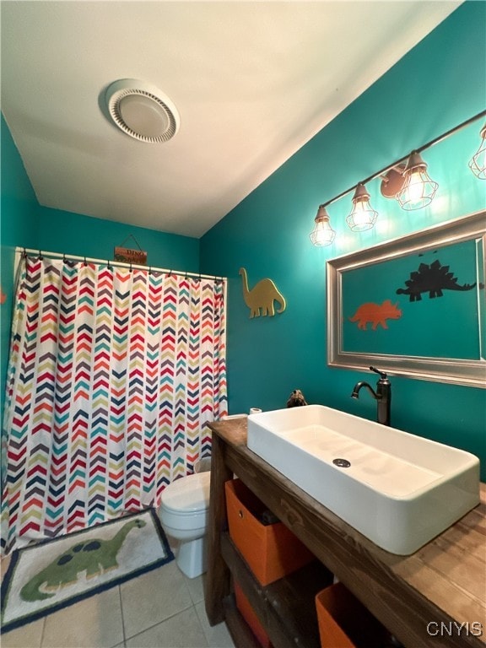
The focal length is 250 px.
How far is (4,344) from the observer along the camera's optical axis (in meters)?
1.44

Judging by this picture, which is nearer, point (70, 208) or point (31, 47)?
point (31, 47)

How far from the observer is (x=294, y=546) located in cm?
92

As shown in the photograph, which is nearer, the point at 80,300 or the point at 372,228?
the point at 372,228

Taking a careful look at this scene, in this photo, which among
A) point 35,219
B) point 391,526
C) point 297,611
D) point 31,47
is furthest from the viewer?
point 35,219

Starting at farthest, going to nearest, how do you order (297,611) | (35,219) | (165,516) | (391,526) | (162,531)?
(35,219) > (162,531) > (165,516) > (297,611) > (391,526)

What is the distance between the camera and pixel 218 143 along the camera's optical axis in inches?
57.4

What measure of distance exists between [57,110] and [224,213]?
1.30 metres

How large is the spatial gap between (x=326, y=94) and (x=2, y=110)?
1.60 m

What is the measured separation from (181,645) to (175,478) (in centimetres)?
98

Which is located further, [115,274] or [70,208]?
[70,208]

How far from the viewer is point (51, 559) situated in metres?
1.44

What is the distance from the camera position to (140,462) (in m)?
1.86

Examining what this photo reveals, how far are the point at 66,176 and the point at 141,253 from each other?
90 cm

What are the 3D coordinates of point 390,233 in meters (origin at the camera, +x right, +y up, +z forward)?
(0.62, 0.38, 1.04)

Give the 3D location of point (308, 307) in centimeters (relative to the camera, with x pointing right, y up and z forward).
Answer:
(37, 9, 141)

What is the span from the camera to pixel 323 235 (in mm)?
1223

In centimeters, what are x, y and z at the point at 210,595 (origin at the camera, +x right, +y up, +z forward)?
(-15, -123, 113)

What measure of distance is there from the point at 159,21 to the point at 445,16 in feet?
3.33

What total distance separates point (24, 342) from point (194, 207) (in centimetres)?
162

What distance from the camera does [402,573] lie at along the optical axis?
45cm

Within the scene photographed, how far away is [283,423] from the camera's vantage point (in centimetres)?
109

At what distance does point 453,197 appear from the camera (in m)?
0.86
